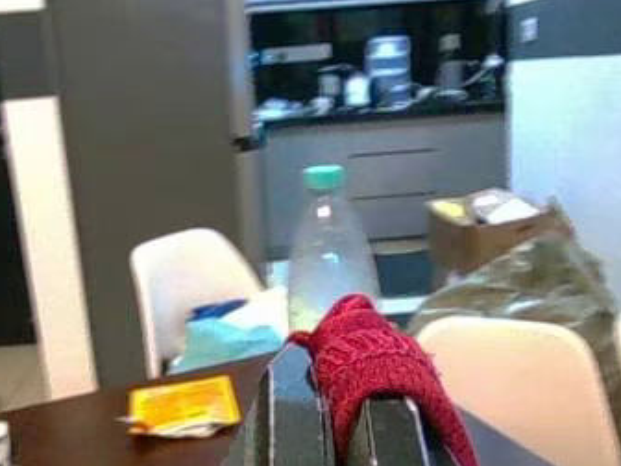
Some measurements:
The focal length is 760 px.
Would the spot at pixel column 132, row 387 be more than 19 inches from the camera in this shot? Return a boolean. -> true
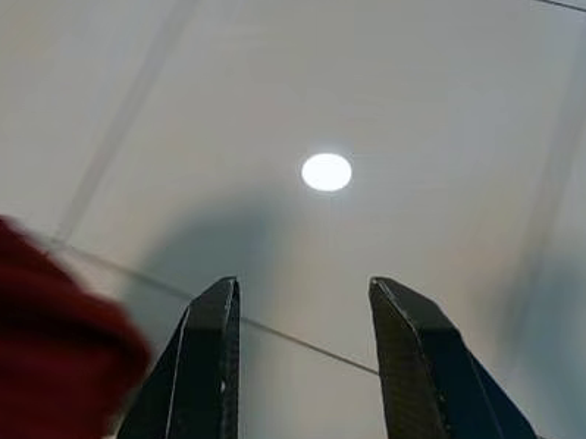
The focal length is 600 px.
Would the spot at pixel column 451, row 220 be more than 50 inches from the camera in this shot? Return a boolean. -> false
